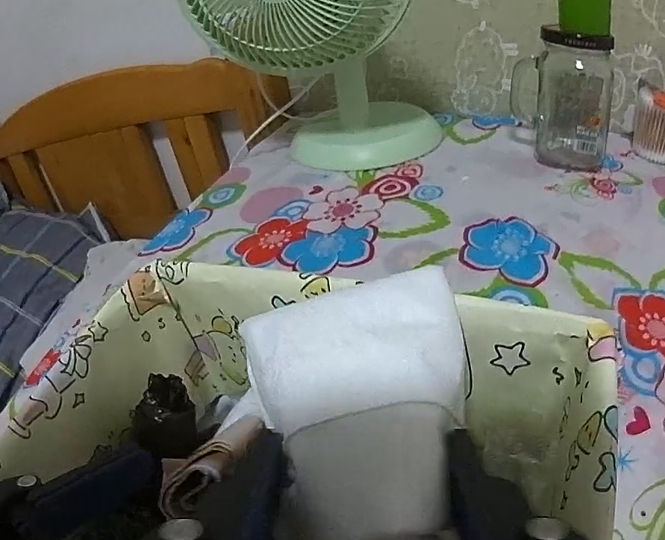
Looking at the spot at pixel (x=283, y=98) and the spot at pixel (x=522, y=311), what sits nearer the lens is the spot at pixel (x=522, y=311).
How much farther the spot at pixel (x=168, y=396) is than the spot at pixel (x=587, y=524) from the camera: 8.1 cm.
The spot at pixel (x=204, y=409) sits 22.8 cm from the camera.
